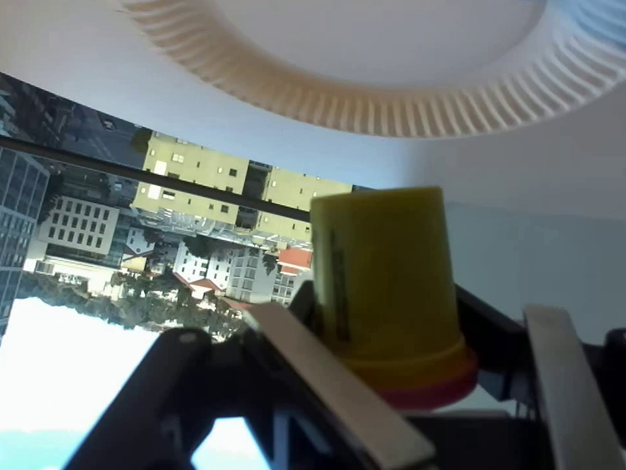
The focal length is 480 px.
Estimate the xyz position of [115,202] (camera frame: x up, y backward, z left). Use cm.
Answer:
(22.2, -317.1, 133.6)

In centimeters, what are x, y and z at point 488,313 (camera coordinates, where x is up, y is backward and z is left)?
(-2.1, -13.0, -4.7)

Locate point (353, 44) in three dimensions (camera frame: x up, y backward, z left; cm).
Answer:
(9.7, -24.5, -2.0)

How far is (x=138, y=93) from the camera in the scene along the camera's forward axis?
375 millimetres

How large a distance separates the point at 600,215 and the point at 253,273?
295.8cm

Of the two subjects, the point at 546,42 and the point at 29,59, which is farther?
the point at 29,59

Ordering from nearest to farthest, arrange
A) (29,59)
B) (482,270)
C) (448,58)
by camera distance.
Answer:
(448,58) < (29,59) < (482,270)

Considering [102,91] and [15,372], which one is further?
[15,372]

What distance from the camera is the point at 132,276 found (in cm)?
315.4

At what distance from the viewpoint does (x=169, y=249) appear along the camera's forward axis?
3222mm

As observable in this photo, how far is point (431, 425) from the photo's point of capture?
86 millimetres

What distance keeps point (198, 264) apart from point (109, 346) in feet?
2.535

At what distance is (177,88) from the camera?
0.351m

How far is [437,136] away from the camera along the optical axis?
11.39 inches

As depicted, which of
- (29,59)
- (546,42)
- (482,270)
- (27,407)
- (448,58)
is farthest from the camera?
(27,407)

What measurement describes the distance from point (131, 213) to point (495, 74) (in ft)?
10.599

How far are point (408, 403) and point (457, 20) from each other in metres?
0.169

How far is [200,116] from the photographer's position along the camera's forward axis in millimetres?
406

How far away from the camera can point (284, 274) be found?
337.0 cm

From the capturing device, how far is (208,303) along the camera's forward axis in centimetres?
323.9

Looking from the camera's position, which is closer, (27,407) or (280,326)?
(280,326)

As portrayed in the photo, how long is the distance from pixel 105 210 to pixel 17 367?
111.2cm
